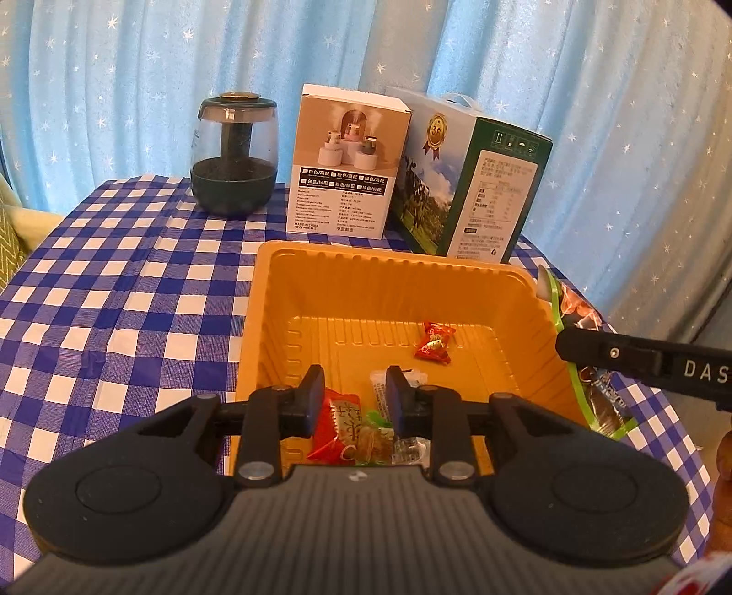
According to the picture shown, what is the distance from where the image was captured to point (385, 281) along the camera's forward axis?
31.7 centimetres

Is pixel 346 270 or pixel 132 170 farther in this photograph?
pixel 132 170

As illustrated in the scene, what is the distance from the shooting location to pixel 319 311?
1.055 ft

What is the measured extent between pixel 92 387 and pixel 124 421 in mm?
46

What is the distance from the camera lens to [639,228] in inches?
28.55

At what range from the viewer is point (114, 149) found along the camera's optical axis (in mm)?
671

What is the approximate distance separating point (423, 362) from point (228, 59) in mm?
681

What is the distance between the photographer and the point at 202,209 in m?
0.460

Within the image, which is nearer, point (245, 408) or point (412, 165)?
point (245, 408)

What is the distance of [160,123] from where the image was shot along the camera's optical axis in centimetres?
64.9

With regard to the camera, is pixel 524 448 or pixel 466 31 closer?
pixel 524 448

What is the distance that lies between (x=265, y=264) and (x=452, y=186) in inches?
9.05

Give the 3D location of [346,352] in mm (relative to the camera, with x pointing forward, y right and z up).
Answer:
(300, -9, -55)

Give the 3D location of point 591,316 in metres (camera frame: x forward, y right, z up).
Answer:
(0.165, 0.137, -0.016)

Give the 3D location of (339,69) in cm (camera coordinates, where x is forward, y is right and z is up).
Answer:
(63.4, -3.9, 47.9)

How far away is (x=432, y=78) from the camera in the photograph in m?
0.626

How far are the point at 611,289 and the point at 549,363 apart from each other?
2.937ft

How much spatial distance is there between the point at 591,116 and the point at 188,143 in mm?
942

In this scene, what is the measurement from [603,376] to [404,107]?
1.237 ft

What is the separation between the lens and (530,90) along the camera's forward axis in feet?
1.769

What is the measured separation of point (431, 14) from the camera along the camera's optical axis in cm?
43.7

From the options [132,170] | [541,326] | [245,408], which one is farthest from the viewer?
[132,170]

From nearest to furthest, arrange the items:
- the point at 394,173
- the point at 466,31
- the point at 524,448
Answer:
the point at 524,448 < the point at 394,173 < the point at 466,31
